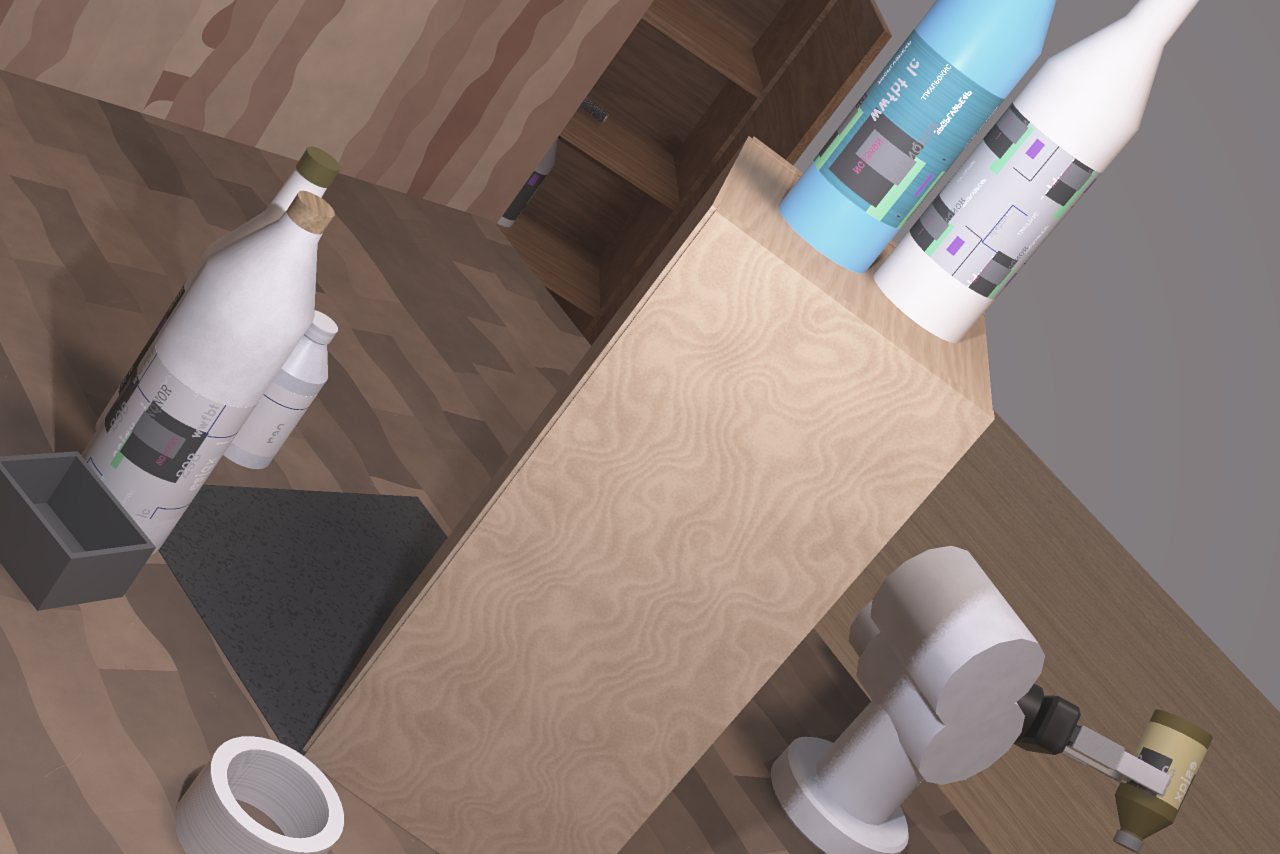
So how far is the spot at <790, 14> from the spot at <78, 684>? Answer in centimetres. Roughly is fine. 213 cm
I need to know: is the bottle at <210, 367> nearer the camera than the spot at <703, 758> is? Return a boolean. True
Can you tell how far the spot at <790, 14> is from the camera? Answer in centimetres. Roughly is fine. 309 cm
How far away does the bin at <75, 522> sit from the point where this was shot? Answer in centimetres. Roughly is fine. 137 cm
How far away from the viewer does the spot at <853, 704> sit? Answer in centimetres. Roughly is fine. 198 cm
